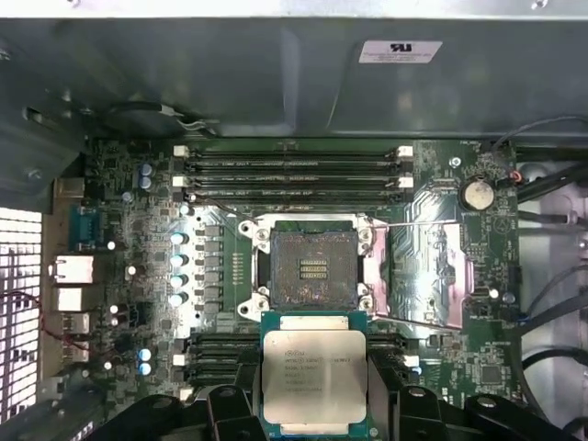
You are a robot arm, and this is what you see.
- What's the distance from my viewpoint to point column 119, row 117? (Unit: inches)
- Approx. 8.4 inches
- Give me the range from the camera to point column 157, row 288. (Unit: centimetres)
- Approx. 25.0 centimetres
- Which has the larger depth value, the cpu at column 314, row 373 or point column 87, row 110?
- Point column 87, row 110
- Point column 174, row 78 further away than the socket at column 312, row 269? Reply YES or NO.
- NO
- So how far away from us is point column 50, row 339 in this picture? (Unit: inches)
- Approx. 8.6 inches
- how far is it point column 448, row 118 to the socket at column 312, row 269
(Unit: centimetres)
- Approx. 12.8 centimetres
